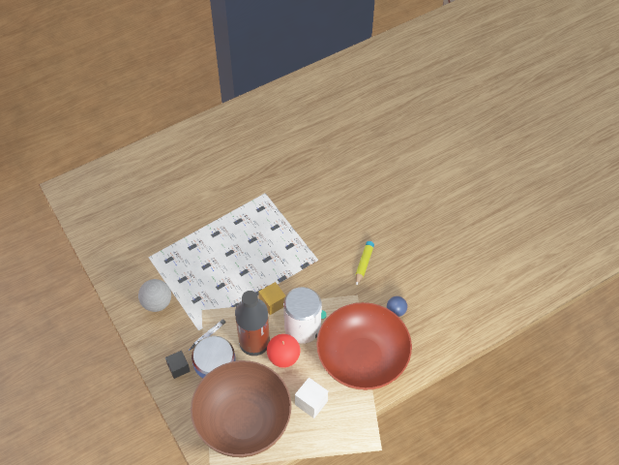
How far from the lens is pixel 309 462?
8.842 feet

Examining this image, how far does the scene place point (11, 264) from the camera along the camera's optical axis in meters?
3.047

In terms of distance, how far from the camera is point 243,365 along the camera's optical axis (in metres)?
1.781

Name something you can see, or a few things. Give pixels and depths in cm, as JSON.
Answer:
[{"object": "block", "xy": [177, 364], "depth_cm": 180.7}]

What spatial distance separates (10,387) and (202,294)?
1.173m

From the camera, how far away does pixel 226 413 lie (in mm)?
1787

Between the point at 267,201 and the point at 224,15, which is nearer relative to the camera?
the point at 267,201

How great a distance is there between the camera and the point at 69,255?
3.067 metres

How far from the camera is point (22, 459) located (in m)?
2.696

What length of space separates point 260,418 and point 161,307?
0.305 m

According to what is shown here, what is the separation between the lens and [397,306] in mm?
1872

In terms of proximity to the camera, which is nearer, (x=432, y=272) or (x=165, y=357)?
(x=165, y=357)

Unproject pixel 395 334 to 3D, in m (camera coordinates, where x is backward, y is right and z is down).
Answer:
(-1.859, 0.172, 0.205)

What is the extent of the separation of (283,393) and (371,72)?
2.897 ft

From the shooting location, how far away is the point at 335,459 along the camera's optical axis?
2.700m

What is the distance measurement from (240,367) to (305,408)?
0.482 ft

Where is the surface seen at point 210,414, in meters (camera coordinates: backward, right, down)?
(-1.773, -0.190, 0.348)

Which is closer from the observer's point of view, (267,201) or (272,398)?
(272,398)
